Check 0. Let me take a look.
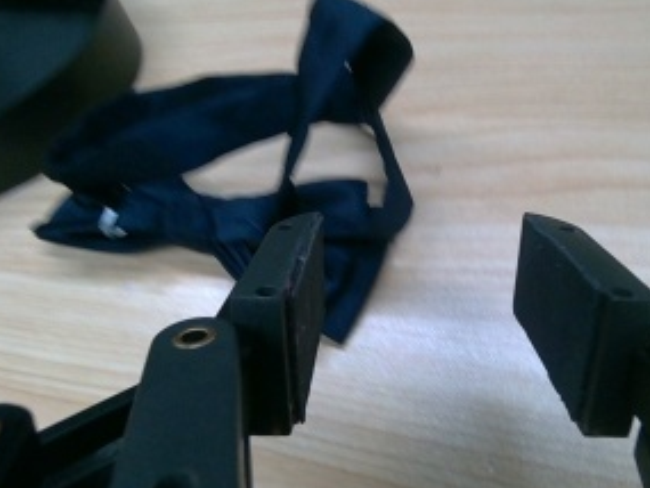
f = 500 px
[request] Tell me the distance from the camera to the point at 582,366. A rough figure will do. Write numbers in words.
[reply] seven centimetres
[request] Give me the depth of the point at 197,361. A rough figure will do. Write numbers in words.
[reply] six centimetres
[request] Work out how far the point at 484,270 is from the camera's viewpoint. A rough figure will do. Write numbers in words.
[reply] fifteen centimetres
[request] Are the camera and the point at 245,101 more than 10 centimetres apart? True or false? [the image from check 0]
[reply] true
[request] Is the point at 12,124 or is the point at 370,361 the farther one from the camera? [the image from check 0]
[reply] the point at 12,124
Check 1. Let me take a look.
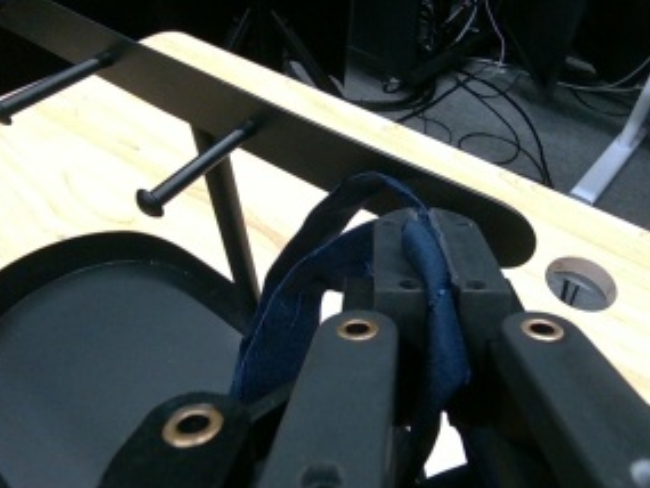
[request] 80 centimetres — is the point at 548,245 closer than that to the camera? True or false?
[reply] true
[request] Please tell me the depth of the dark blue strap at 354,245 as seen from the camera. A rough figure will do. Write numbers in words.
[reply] ten centimetres
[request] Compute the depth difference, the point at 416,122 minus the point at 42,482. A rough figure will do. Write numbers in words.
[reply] one hundred twenty-seven centimetres
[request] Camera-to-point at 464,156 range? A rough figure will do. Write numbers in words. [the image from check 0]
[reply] eighteen centimetres
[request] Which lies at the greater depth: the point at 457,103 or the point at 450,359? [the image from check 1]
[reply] the point at 457,103
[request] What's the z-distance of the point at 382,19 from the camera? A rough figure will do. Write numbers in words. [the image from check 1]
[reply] one hundred forty-six centimetres
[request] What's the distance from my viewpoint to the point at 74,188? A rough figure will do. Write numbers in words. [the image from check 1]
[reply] forty-two centimetres
